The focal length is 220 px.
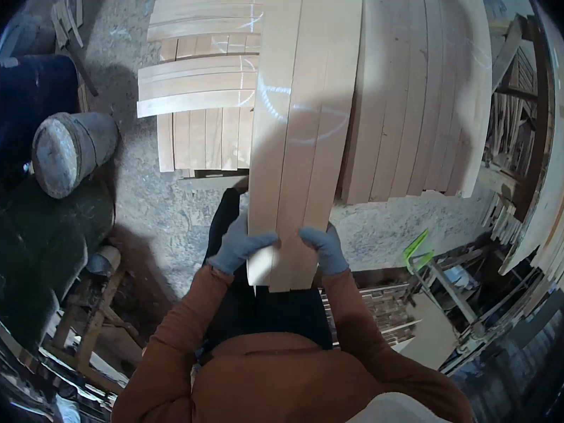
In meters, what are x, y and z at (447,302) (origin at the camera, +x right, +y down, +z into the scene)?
(2.071, 1.136, 1.938)

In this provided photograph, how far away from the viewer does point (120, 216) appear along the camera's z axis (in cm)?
98.5

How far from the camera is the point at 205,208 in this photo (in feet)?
3.41

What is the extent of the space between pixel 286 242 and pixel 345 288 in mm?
134

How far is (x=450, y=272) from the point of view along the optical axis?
1476mm

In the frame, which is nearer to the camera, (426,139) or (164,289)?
(426,139)

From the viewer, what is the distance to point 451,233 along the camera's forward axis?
1.47 meters

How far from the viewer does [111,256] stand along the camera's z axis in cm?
101.0

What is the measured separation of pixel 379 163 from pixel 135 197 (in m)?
1.13

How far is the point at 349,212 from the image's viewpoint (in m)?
1.18

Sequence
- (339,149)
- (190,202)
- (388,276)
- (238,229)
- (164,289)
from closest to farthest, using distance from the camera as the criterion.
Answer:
1. (339,149)
2. (238,229)
3. (190,202)
4. (164,289)
5. (388,276)

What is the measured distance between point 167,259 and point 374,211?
129.2 centimetres

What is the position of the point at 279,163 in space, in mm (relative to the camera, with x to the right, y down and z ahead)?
(-3, -68, 304)

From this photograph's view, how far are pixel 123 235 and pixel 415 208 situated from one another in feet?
6.16

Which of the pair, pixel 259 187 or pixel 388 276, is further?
pixel 388 276

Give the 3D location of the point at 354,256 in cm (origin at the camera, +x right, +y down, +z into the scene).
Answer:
(48.5, 30.0, 137.4)

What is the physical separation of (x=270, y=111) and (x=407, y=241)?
1505 millimetres

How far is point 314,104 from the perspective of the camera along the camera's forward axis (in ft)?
0.88

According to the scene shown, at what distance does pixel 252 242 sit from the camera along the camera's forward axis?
13.63 inches

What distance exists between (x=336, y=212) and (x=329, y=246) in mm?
837

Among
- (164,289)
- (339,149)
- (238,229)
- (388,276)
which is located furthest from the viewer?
(388,276)

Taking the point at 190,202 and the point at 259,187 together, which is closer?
the point at 259,187

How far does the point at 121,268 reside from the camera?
1.08 meters
